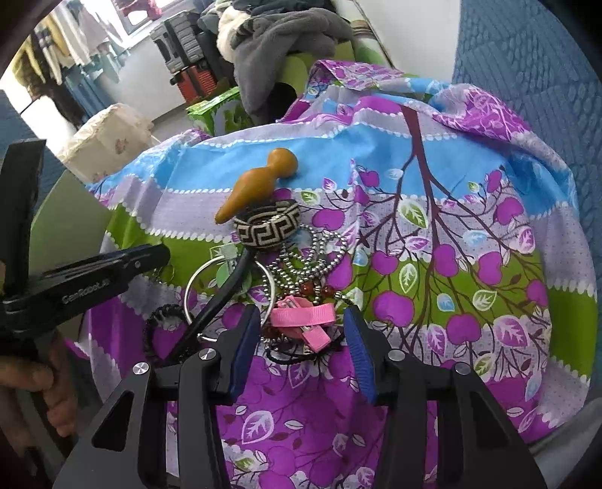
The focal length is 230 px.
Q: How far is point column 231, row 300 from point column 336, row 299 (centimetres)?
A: Roughly 7 centimetres.
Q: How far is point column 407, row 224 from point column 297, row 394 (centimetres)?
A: Roughly 13 centimetres.
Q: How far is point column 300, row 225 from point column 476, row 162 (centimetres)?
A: Roughly 17 centimetres.
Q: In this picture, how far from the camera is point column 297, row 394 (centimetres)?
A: Roughly 11 centimetres.
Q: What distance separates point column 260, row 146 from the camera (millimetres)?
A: Roughly 229 millimetres.
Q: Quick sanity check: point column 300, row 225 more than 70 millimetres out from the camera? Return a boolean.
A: True
